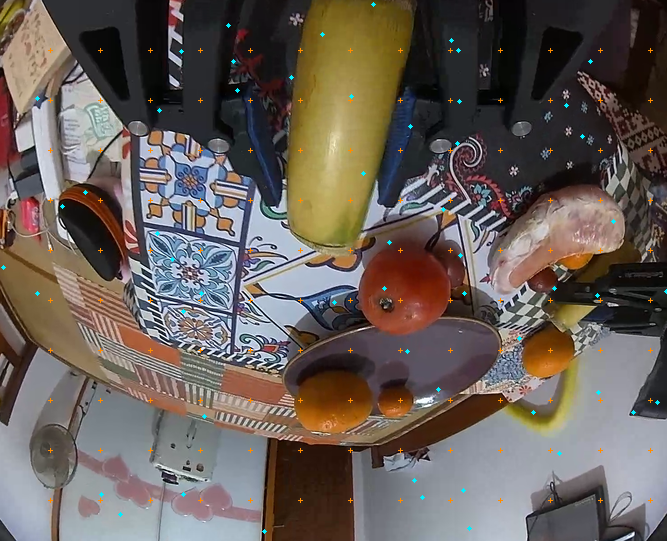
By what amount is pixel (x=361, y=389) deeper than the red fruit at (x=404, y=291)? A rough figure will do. 9cm
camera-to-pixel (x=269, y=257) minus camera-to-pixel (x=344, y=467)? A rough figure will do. -211cm
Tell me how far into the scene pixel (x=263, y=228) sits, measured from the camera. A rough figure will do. 15cm
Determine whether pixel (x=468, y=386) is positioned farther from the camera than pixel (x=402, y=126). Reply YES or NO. YES
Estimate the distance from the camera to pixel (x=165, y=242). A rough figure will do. 15cm
